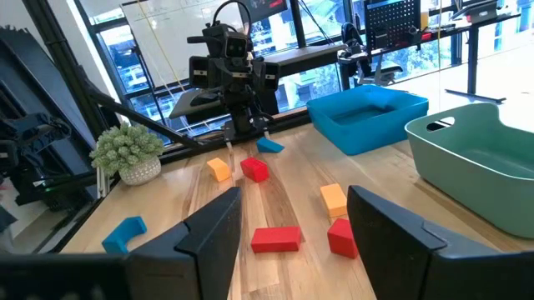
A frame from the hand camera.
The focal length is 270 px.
Q: Ignoring left-right and up-down, how far ahead of the fingers along the tool axis is the red block at x=277, y=238?
a: 89 mm
b: 376 mm
c: 183 mm
d: 43 mm
A: c
Q: Give me the in-plane correction for aiming the gripper at the red block at x=277, y=238.
a: left by 5 mm, up by 167 mm
b: left by 5 mm, down by 167 mm
A: b
Q: In order to align with the teal bin at x=486, y=187, should the arm translate left or right?
a: right
b: left
A: a
Q: How far does the hand have to reach forward to get level with the teal bin at x=486, y=187?
a: 145 mm
b: 78 mm
A: a
